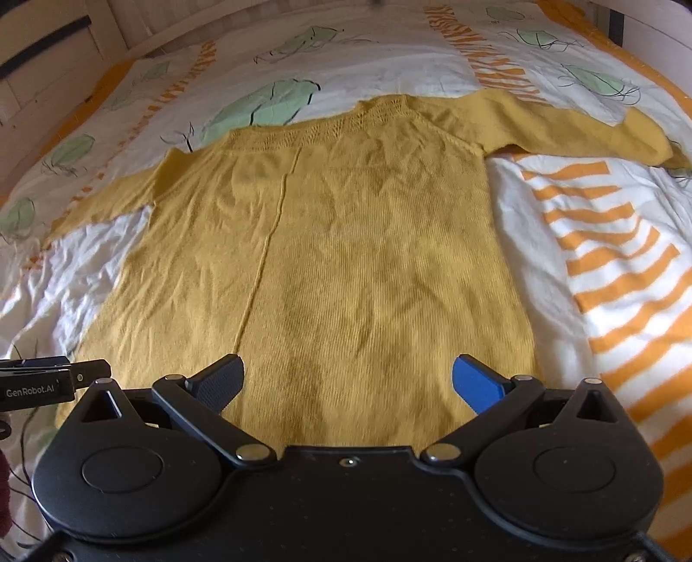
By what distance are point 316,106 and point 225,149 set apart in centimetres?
15.1

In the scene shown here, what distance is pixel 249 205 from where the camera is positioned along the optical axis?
315 millimetres

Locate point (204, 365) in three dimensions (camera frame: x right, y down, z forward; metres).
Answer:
(-0.102, 0.056, 0.206)

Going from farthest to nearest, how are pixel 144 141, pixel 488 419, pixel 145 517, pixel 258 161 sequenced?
1. pixel 144 141
2. pixel 258 161
3. pixel 488 419
4. pixel 145 517

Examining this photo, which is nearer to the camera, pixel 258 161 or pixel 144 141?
pixel 258 161

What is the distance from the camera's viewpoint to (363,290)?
0.217 m

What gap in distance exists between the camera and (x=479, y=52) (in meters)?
0.491

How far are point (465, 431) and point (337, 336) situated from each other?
0.459 feet

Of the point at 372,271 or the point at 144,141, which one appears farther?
the point at 144,141

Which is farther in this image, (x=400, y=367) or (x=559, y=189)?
(x=559, y=189)

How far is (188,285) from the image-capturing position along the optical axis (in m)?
0.263

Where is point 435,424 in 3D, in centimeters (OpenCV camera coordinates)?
(4.5, 7.4, 15.6)

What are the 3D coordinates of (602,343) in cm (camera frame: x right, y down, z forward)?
(15.3, 3.5, 14.9)

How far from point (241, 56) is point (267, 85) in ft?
1.537

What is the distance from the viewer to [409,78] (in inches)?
17.23

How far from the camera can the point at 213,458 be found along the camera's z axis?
53 millimetres

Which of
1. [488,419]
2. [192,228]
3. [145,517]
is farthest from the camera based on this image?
[192,228]

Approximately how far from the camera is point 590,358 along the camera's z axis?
0.485ft

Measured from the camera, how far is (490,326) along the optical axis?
0.177 metres

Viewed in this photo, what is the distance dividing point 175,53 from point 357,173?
4.130ft

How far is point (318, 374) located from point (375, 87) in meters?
0.445

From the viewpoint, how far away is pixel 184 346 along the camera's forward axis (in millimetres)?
222

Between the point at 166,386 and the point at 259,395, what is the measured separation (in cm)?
10.8
